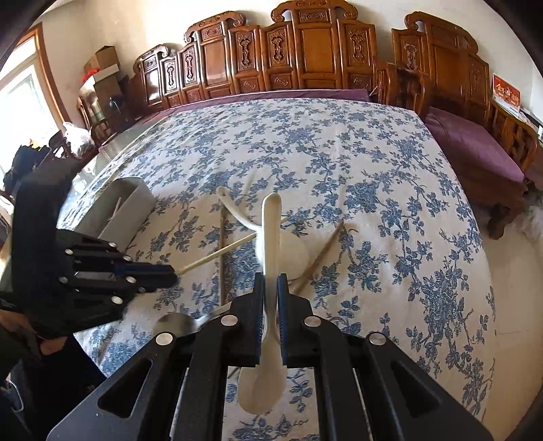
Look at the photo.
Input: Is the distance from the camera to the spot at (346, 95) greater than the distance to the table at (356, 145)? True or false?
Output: true
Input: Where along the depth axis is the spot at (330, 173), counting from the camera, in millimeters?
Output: roughly 304 millimeters
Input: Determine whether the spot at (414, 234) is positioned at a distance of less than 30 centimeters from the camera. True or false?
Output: true
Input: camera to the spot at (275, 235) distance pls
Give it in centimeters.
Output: roughly 12.6 centimeters
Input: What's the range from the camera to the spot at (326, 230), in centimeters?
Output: roughly 23.9 centimeters
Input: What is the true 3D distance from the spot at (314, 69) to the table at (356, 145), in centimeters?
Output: roughly 98.6 centimeters
